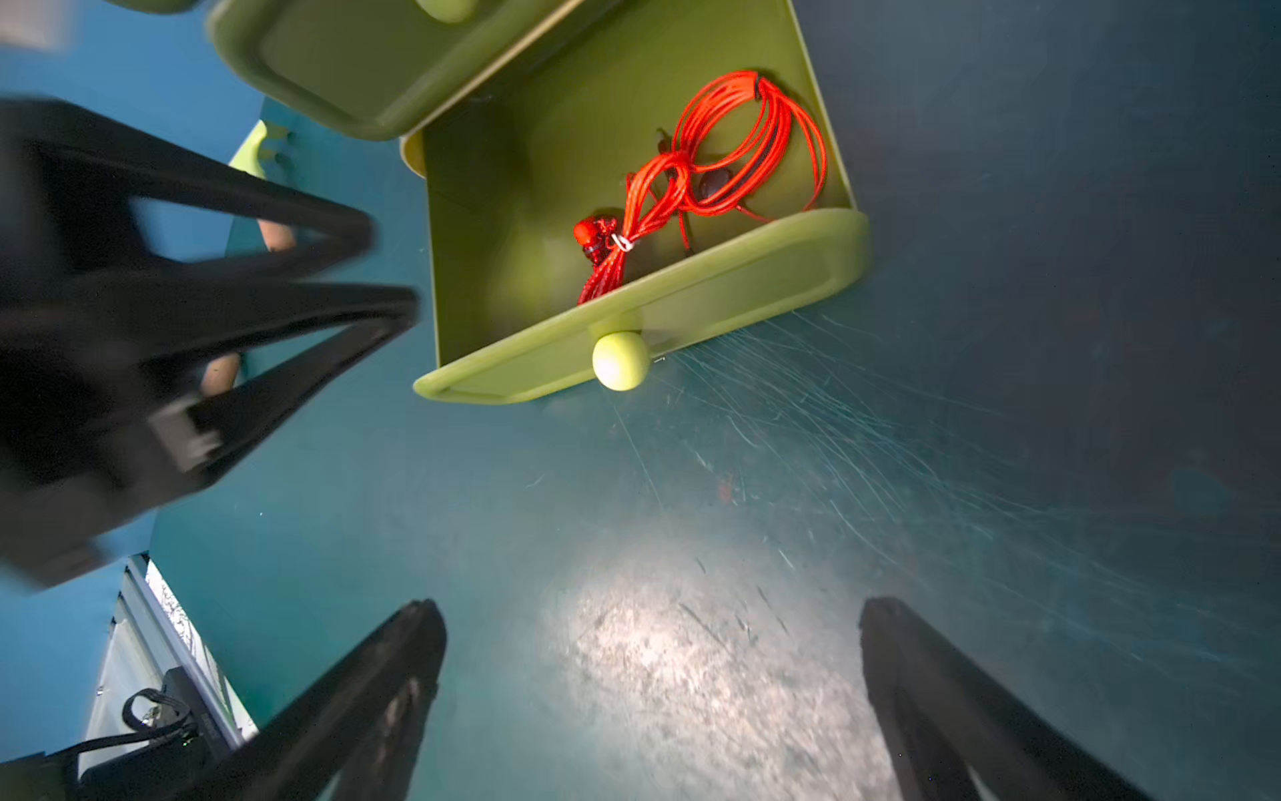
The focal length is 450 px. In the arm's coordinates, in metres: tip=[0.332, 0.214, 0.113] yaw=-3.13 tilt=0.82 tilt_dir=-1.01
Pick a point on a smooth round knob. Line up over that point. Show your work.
Smooth round knob: at (620, 357)
Going straight down, the gripper lands at: (766, 565)
Offset right in the picture ≈ -0.040 m
Offset up in the picture ≈ 0.074 m
Picture right, in the arm's axes = (cos(yaw), sin(yaw)) = (cos(-3.13), sin(-3.13)) = (-1.000, -0.012)
Picture up, in the arm's axes = (-sin(yaw), cos(yaw)) = (0.012, -1.000)
Move = offset right × picture right + offset up × picture up = -0.040 × (-1.000, -0.012) + 0.074 × (0.012, -1.000) = (0.041, -0.074) m
Target = tip + move = (0.332, 0.214) + (0.041, -0.074) = (0.373, 0.140) m
Distance to move = √(0.041² + (-0.074)²) = 0.085 m
Lined up to begin with (within 0.02 m)? 0.085 ≥ 0.02, so no
